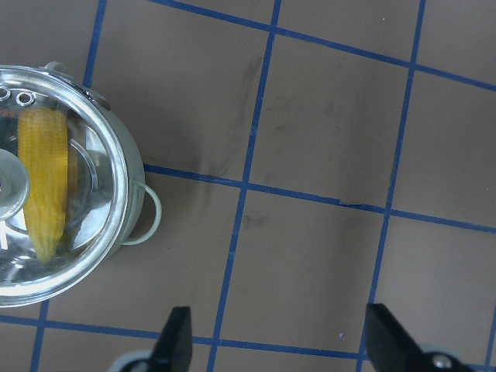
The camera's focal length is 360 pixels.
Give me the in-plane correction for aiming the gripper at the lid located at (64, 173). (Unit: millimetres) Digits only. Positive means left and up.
+234, +48
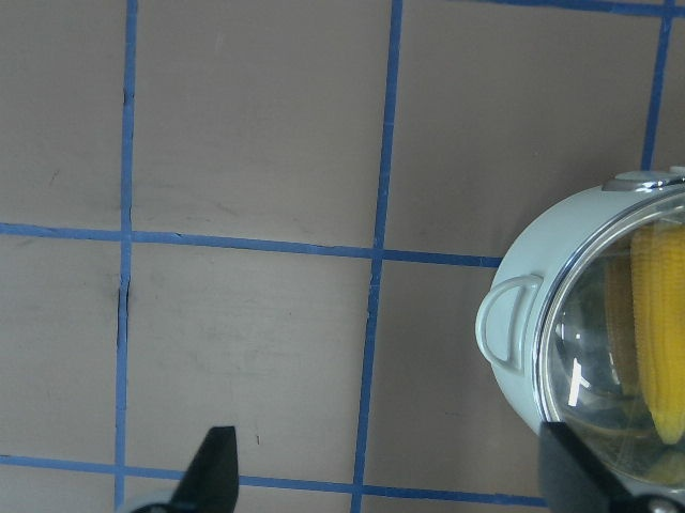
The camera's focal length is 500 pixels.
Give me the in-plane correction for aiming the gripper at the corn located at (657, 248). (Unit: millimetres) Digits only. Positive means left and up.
-226, +42
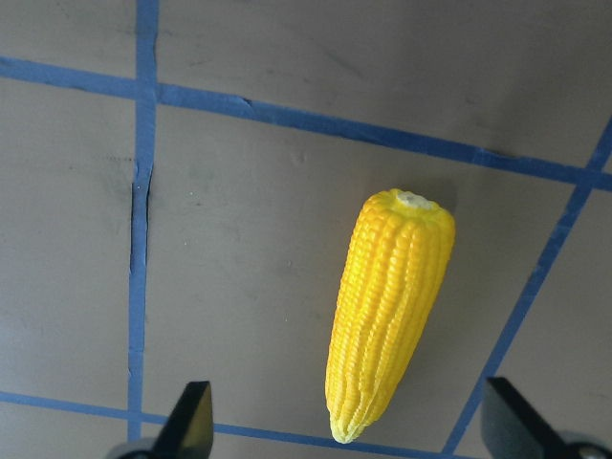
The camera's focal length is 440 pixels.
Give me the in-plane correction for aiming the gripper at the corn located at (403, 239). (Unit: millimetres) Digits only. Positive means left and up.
-33, +48
